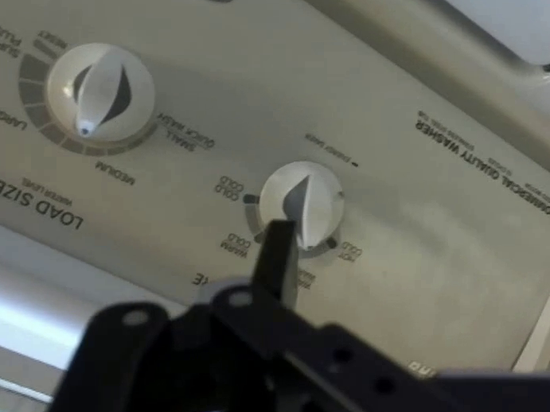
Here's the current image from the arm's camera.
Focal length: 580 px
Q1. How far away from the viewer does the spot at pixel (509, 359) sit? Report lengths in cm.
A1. Around 31.1 cm

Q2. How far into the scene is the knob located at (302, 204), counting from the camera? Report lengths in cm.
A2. Around 25.3 cm

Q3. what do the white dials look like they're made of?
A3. Plastic, by the look of it

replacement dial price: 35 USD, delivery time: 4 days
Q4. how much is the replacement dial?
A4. The replacement dial costs 35 USD.

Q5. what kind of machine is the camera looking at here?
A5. It's looking at the control panel of a washing machine.

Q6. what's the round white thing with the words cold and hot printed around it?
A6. It's a control dial for picking the water temperature.

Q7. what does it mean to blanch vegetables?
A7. Boil briefly, then cool in ice water

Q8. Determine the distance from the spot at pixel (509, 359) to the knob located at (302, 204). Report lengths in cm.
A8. Around 15.5 cm

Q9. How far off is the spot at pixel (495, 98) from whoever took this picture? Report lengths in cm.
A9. Around 31.0 cm

